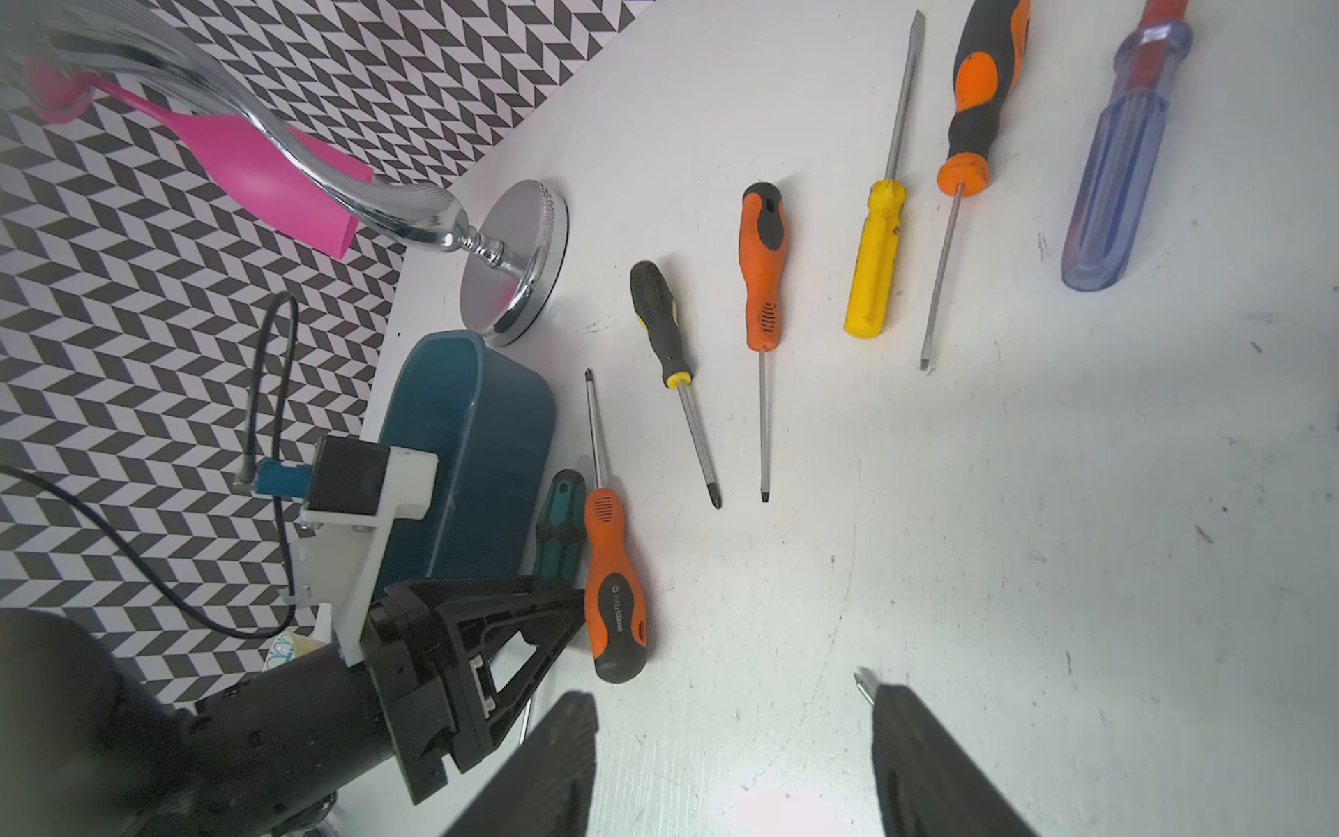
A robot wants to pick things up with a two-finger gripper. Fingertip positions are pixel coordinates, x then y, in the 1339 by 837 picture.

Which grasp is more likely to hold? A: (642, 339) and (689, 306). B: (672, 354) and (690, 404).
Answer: A

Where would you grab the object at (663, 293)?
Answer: [[658, 392], [704, 363]]

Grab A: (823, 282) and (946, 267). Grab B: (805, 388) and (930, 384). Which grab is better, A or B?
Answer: A

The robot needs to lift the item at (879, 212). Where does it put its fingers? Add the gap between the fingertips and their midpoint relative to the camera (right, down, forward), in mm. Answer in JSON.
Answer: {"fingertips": [[841, 270], [926, 263]], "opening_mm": 37, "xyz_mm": [81, -71, 210]}

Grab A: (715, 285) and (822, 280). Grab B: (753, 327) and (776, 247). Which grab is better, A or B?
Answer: A

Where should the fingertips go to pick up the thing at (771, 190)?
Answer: [[732, 294], [801, 279]]

